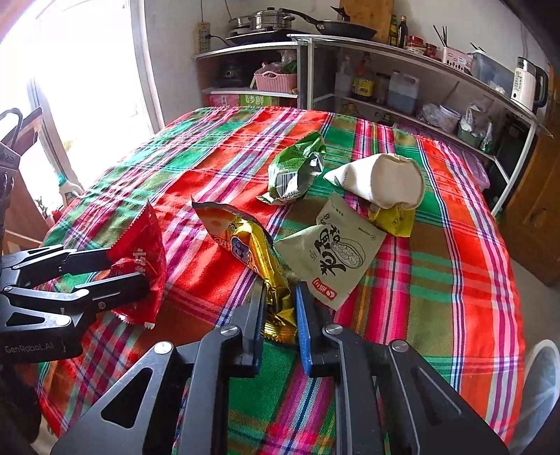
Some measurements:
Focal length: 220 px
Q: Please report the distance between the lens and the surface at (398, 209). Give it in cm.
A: 15.5
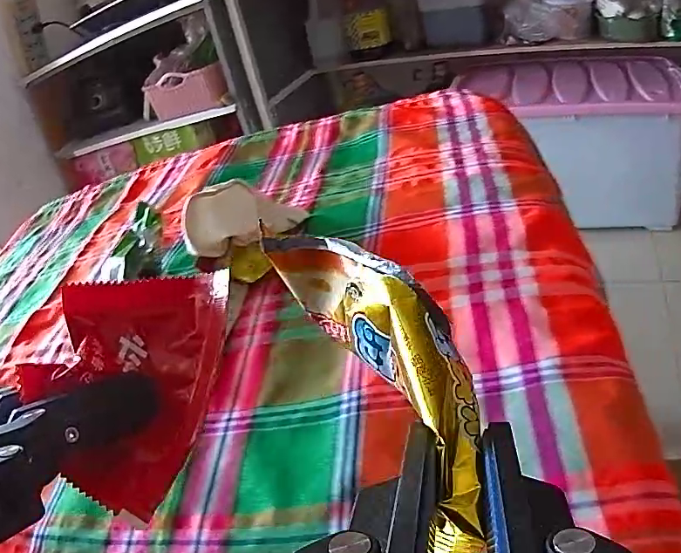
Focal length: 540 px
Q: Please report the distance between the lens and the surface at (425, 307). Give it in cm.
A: 13.0
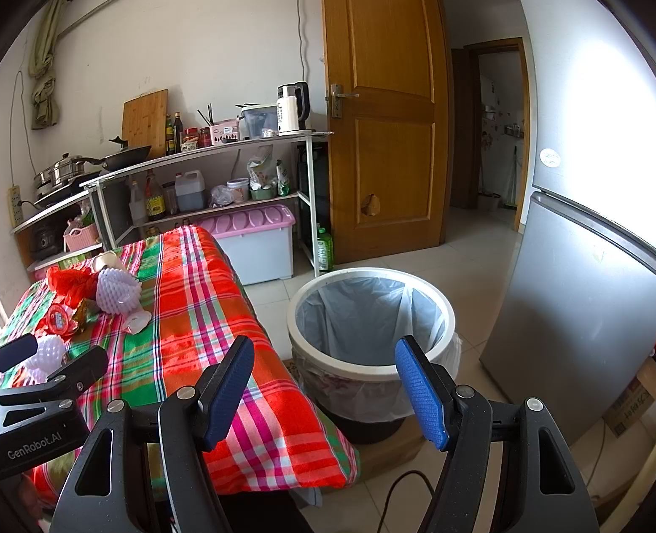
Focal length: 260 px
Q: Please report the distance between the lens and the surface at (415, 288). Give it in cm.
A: 42.9
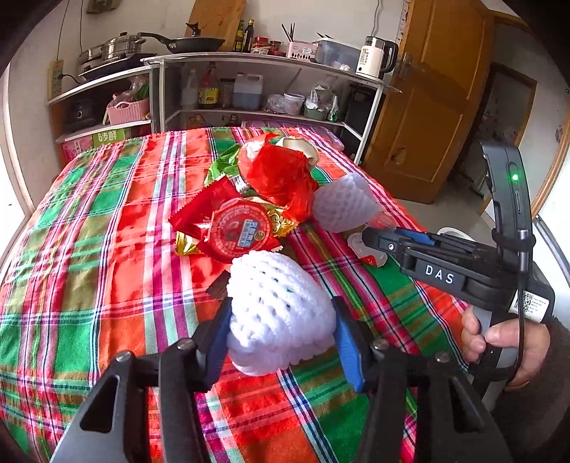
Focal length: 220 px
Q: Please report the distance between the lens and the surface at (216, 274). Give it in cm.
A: 17.5
